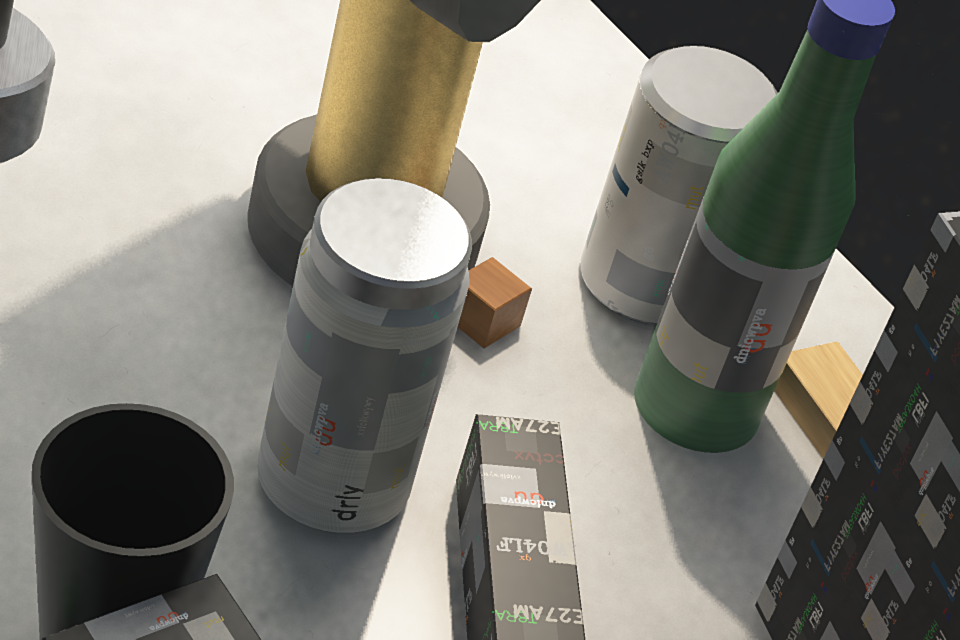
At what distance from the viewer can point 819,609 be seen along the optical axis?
0.890 meters

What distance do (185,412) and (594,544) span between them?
184 millimetres

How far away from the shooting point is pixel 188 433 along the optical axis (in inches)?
31.68

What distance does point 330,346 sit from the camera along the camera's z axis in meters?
0.847

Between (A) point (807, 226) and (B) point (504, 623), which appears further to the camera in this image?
(A) point (807, 226)

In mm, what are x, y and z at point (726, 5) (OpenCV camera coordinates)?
(312, -399, 2815)

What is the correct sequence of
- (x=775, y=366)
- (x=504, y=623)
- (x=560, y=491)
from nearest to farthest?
(x=504, y=623)
(x=560, y=491)
(x=775, y=366)

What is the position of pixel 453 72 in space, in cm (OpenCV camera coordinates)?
(-1.1, -10.7, 95.6)

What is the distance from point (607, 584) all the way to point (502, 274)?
16.3 centimetres

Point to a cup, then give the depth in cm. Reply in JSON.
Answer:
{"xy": [123, 503], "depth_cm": 83.2}

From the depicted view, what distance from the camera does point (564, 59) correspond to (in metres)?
1.191

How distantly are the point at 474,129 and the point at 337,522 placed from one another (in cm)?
29.1

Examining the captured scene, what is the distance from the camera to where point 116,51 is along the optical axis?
1.117m

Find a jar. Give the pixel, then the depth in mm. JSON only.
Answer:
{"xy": [363, 354], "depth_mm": 843}

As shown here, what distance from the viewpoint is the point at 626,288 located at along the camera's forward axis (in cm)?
103.8

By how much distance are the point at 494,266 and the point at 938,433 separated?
28.1cm

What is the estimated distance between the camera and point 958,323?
78.2 cm

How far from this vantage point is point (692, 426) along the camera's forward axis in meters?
0.991

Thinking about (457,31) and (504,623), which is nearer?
(504,623)
